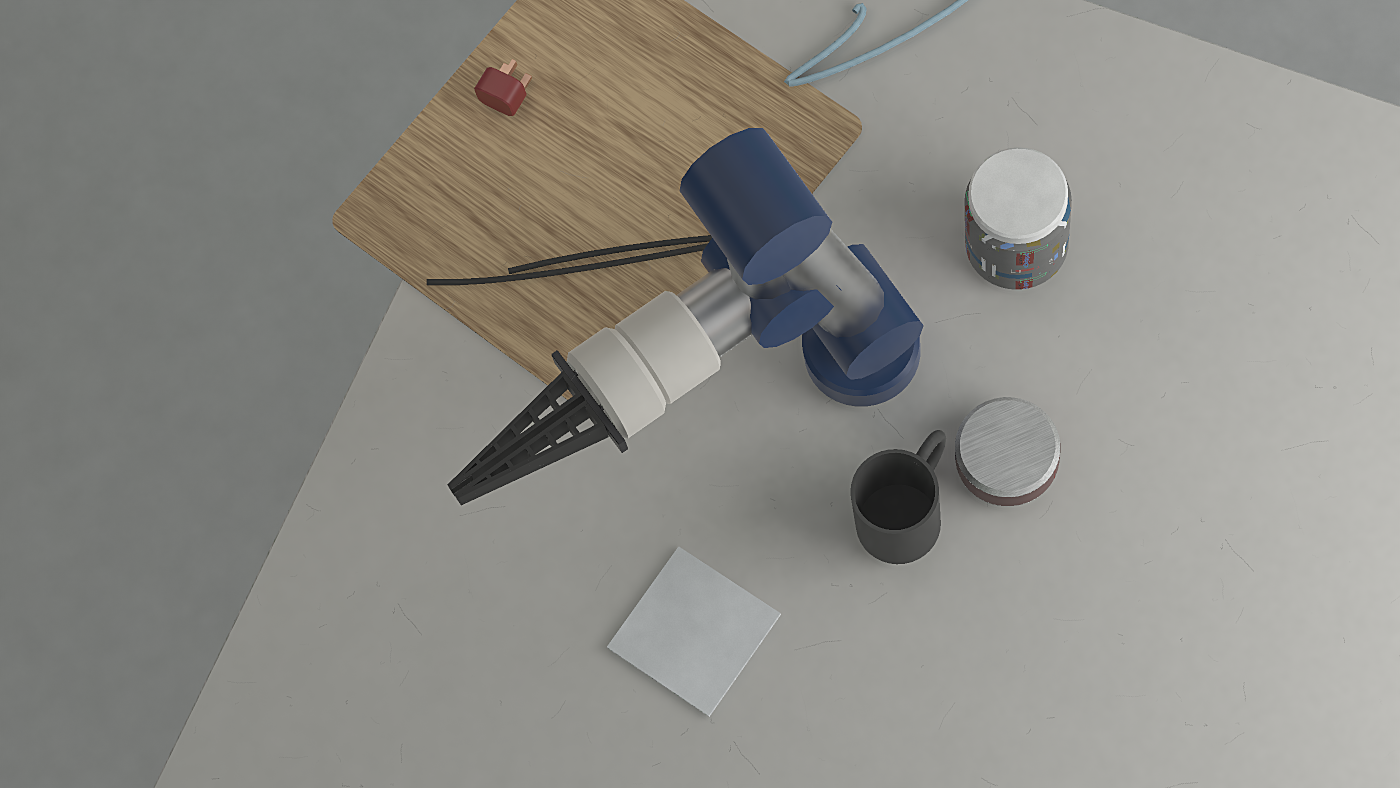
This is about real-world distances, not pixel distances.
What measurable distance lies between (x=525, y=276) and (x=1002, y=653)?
51.7 centimetres

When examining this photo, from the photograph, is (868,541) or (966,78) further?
(966,78)

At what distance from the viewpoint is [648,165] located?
236.5 centimetres

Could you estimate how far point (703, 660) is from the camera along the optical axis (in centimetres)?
221.7

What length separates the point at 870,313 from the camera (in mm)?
2137

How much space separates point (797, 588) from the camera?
7.329 feet

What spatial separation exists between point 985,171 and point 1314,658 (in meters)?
0.468

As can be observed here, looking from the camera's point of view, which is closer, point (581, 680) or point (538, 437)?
point (538, 437)

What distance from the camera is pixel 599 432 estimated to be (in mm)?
2028

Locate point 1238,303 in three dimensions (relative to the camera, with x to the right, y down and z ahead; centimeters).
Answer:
(44.7, -7.5, 227.5)

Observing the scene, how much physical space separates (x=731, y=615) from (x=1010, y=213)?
0.395m

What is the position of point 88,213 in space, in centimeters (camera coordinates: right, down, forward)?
(-76.7, -22.6, 344.1)

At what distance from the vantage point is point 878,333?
7.068 feet

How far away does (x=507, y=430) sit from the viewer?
79.87 inches

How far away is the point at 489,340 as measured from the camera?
232.7 centimetres

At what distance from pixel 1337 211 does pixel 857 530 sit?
0.489 m

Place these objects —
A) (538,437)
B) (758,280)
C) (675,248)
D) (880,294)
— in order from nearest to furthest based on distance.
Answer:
(758,280), (538,437), (880,294), (675,248)
